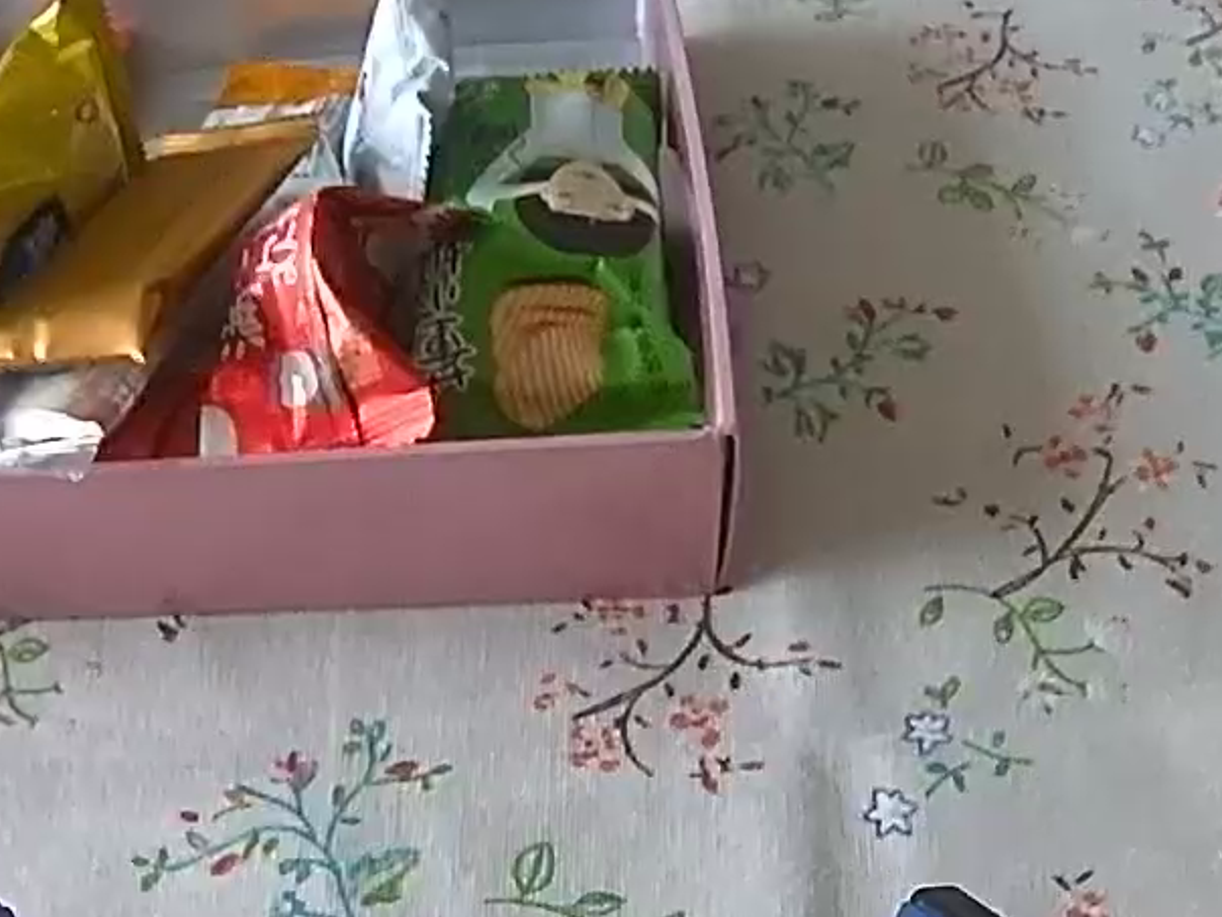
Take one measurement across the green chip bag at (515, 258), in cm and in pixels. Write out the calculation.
True size ≈ 4.3 cm
Endpoints: (429, 265), (663, 247)
Apparent size = √((663 − 429)² + (265 − 247)²) = 235 px
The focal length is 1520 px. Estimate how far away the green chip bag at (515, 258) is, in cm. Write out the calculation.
Depth = focal length × true size / apparent size = 1520 × 4.3 / 235 = 27.8 cm
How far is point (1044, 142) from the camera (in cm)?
33.7
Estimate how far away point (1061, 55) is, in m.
0.359
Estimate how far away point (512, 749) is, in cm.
25.2
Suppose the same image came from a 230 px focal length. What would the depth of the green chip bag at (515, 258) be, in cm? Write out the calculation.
Depth = focal length × true size / apparent size = 230 × 4.3 / 235 = 4.2 cm
